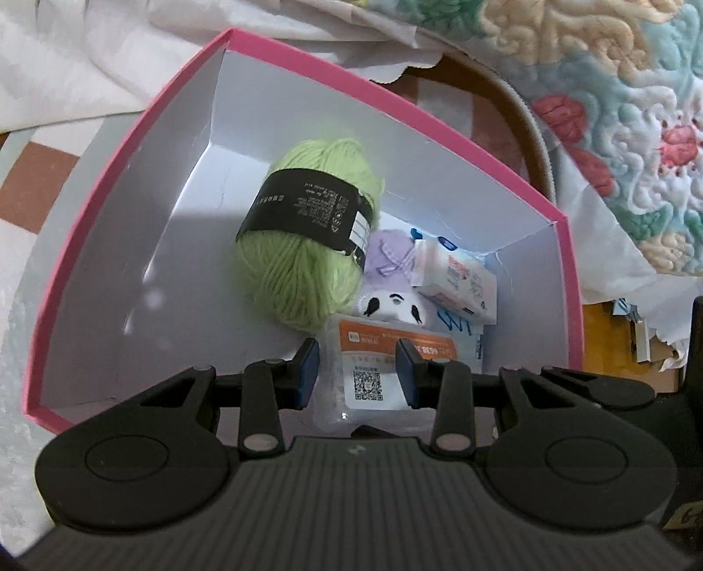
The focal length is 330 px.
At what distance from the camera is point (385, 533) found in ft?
0.12

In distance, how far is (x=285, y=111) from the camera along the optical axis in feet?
0.62

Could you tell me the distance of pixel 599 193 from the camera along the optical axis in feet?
0.71

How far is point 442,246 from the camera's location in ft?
0.75

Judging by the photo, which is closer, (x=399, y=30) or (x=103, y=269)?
(x=103, y=269)

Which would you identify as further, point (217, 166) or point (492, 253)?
point (492, 253)

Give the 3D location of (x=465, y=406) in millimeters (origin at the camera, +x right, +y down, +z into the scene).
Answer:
(27, 33, 72)

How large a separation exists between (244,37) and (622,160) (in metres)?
0.27

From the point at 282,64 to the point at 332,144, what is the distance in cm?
5.8

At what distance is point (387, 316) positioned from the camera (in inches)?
8.03

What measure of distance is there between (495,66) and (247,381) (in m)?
0.25

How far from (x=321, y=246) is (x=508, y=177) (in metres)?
0.14

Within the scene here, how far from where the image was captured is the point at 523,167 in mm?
245

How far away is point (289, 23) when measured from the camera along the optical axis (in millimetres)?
193

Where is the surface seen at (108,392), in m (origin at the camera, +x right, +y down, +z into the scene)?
(-0.140, 0.070, 0.139)

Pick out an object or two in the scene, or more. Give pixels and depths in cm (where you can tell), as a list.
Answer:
- green yarn ball [303, 272]: 16.1 cm
- flowered quilt [615, 110]
- purple hat [391, 304]: 20.7 cm
- orange label [373, 369]: 14.7 cm
- pink box [395, 118]: 18.4 cm
- tissue pack [456, 281]: 22.8 cm

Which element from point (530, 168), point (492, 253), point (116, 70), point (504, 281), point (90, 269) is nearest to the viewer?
point (90, 269)

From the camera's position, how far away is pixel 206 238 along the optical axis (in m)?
0.20
